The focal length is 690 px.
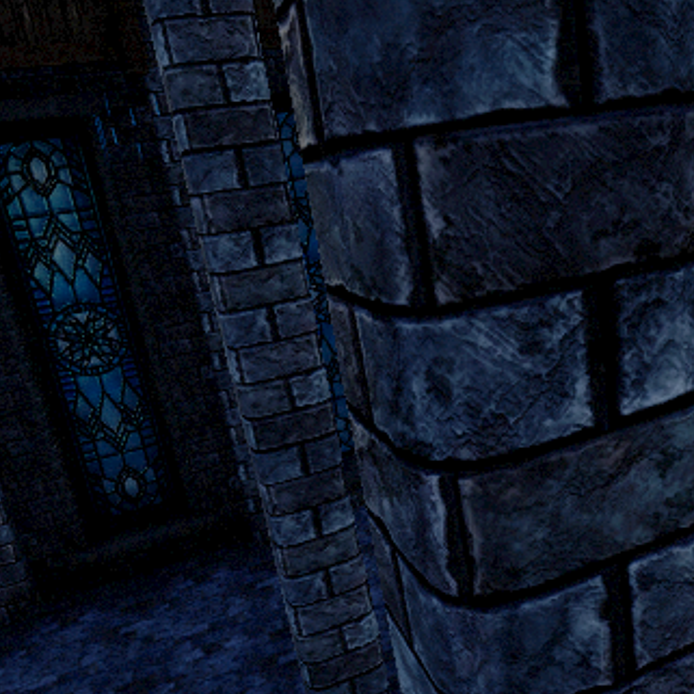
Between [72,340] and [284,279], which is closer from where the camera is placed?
[284,279]

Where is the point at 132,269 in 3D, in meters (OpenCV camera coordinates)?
(-2.38, -0.86, 8.32)

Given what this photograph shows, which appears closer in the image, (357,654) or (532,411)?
(532,411)

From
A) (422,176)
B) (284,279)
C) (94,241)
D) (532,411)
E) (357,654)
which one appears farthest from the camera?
(94,241)

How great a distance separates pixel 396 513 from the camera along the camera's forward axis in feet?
3.42

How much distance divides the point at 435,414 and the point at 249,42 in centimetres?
323

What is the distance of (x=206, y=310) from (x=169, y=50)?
5067 mm

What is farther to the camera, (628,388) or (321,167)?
(321,167)

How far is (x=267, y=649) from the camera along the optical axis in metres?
6.99

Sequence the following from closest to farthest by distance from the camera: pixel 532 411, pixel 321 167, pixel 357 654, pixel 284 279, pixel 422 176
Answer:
pixel 422 176 < pixel 532 411 < pixel 321 167 < pixel 284 279 < pixel 357 654

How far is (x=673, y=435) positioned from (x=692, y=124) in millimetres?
421

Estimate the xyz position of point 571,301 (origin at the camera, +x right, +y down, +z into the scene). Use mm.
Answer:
(287, -56, 850)

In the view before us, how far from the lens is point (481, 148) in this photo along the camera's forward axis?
2.59 feet

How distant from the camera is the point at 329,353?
9.46 metres

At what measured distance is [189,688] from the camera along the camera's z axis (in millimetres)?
6673

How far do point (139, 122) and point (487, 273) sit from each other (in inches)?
320

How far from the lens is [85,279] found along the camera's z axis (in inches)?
337

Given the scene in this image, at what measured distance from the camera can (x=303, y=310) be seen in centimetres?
390

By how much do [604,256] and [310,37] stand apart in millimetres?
472

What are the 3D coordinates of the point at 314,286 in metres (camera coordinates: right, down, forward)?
(-0.37, -0.77, 9.25)

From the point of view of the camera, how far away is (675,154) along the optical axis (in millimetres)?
858

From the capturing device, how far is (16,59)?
7564mm

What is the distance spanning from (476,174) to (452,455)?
346 mm
